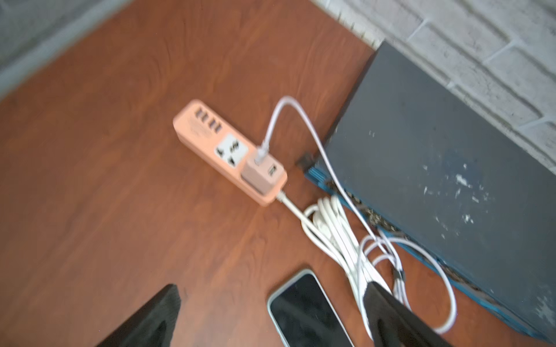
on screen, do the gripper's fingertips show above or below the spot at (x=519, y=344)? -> Above.
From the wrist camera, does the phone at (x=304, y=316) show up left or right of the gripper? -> Right.
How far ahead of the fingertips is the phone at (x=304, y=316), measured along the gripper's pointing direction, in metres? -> Roughly 0.088 metres.
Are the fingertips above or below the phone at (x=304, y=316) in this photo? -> Above.
